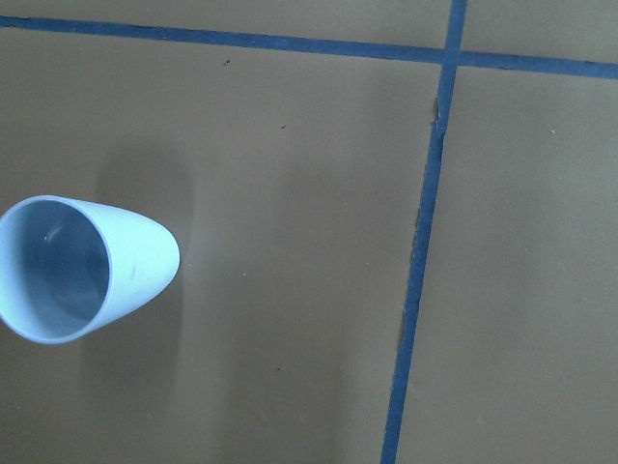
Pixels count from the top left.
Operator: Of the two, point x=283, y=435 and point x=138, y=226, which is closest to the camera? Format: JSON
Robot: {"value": "point x=138, y=226"}
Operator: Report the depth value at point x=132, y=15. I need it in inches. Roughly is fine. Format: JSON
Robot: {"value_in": 13}
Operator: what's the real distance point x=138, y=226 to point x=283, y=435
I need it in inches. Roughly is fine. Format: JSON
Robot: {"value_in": 7}
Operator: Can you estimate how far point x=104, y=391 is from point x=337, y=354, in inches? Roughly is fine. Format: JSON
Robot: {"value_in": 7}
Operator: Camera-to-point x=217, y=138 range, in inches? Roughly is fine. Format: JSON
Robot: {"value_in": 13}
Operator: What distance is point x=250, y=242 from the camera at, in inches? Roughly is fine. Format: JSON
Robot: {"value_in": 13}
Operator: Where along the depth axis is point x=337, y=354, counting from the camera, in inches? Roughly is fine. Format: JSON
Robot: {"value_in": 12}
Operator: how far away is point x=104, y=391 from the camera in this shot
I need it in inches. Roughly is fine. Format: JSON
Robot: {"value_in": 14}
